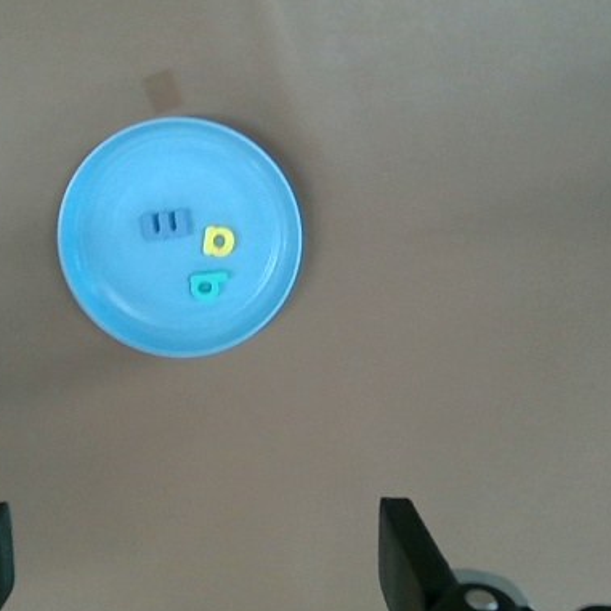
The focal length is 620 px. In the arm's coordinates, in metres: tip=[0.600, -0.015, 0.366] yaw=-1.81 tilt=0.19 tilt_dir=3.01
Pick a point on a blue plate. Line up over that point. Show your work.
Blue plate: pixel (180, 236)
Spot straight below the gripper: (214, 229)
Offset right in the image ≈ -0.028 m
Offset up in the image ≈ -0.006 m
Image right, in the arm's axes = (cos(yaw), sin(yaw)) = (cos(-1.81), sin(-1.81)) = (-0.237, -0.972)
Image up, in the arm's axes = (-sin(yaw), cos(yaw)) = (0.972, -0.237)
Move = offset right × image right + offset up × image up = -0.028 × (-0.237, -0.972) + (-0.006) × (0.972, -0.237) = (0.001, 0.029) m
Goal = tip + move = (0.600, -0.015) + (0.001, 0.029) = (0.601, 0.014) m
Length of the move = √(0.001² + 0.029²) = 0.029 m
Lined up before moving (within 0.02 m)? 0.029 ≥ 0.02, so no
